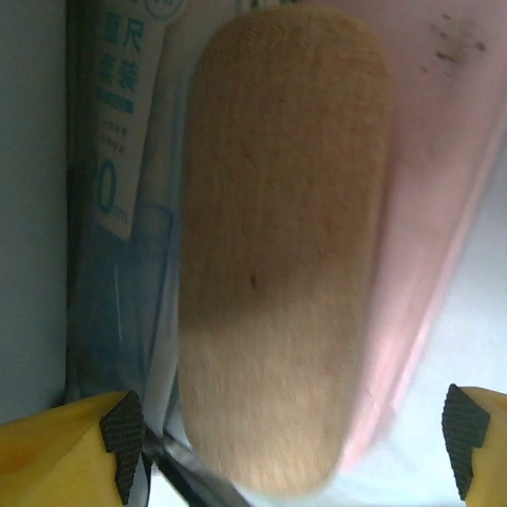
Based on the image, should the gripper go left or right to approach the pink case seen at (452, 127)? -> right
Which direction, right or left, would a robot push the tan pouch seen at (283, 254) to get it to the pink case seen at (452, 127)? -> right
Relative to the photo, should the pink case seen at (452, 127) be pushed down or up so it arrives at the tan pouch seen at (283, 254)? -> down
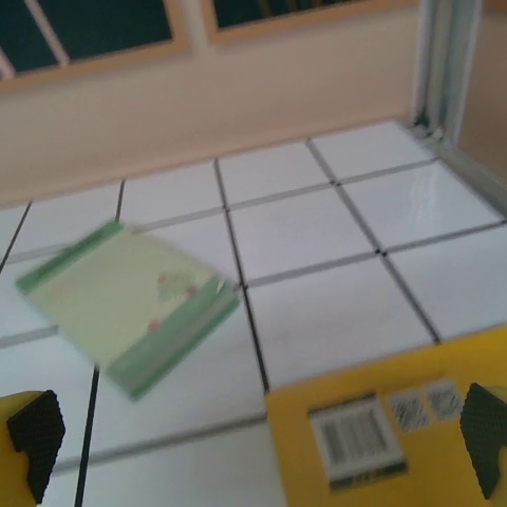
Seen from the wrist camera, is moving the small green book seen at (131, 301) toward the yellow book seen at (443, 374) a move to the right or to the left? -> right
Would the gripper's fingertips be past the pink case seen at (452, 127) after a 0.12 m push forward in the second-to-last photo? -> yes
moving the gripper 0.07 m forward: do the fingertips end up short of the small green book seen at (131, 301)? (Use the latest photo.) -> yes
